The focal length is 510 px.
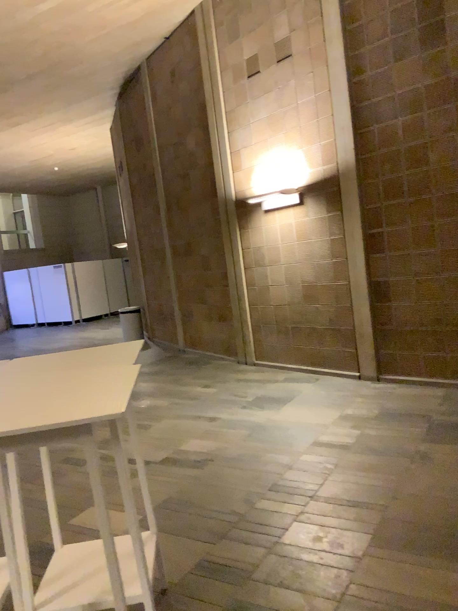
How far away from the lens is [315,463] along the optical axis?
3531mm

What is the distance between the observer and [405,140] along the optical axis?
4852mm

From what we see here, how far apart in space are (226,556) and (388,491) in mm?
1072

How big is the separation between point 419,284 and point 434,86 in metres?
1.81

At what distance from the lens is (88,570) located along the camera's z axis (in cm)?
207

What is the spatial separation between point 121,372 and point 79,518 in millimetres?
1628

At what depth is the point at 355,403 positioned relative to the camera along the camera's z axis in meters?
4.69

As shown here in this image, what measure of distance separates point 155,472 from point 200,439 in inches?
25.4

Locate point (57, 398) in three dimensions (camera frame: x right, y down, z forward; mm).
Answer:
(-480, 280, 1423)

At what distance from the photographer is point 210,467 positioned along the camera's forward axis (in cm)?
367

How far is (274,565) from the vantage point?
245 centimetres

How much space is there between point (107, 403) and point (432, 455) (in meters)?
2.83

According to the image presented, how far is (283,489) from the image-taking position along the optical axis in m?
3.21

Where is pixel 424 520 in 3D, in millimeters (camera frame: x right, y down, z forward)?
(1043, 1174, 2684)

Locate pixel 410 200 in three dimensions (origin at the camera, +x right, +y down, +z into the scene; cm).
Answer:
(176, -95, 489)

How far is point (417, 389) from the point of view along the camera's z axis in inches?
193

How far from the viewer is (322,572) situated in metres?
2.35

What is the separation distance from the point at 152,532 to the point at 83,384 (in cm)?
101
